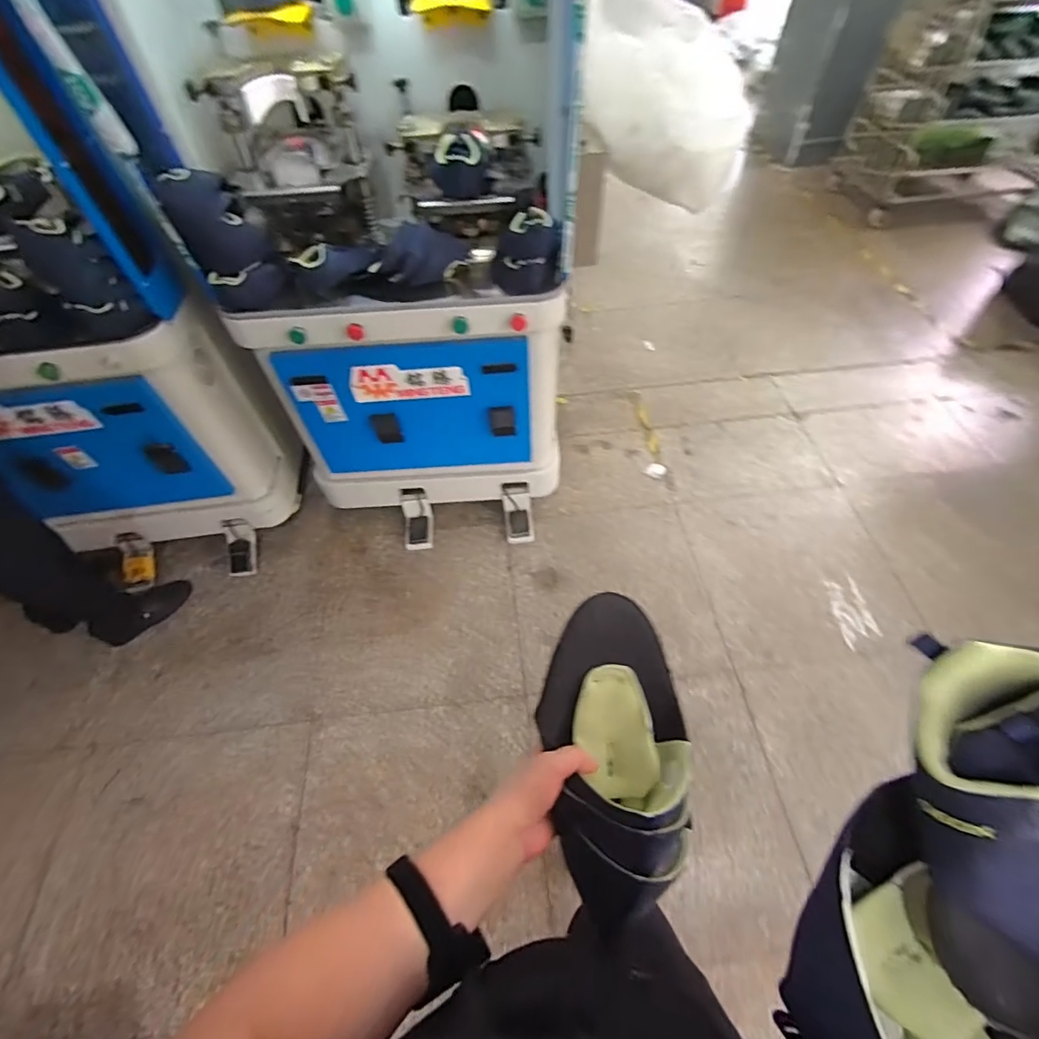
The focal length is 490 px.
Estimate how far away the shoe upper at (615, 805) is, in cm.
48.0
